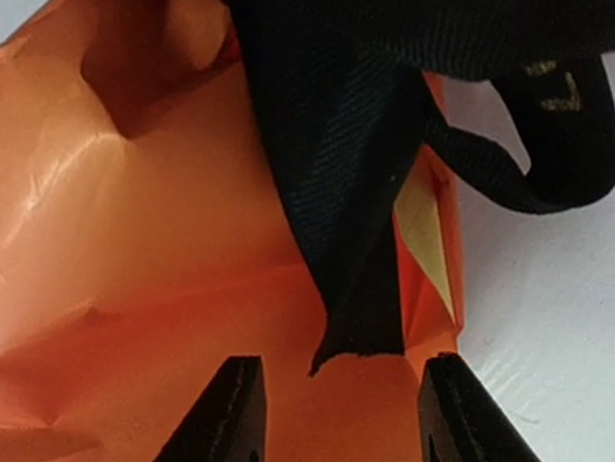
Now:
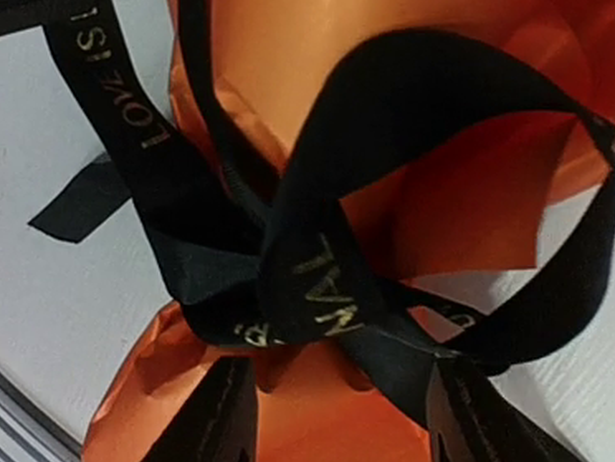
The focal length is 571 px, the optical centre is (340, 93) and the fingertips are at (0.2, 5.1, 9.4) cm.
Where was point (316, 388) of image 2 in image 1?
[207, 163]
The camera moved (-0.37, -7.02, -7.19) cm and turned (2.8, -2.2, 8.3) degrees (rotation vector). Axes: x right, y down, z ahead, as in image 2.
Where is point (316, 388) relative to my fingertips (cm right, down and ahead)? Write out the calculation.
Match in image 1: (207, 163)
Lens distortion: too large to triangulate
Estimated depth ~ 15.5 cm
Right of the camera ~ -0.7 cm
Down from the camera ~ 8.8 cm
From the fingertips = (right, down, depth) - fingertips = (-0.7, 8.8, 15.5) - (0.2, 5.1, 9.4) = (-0.9, 3.7, 6.1) cm
Would closing now pinch that exact spot? no
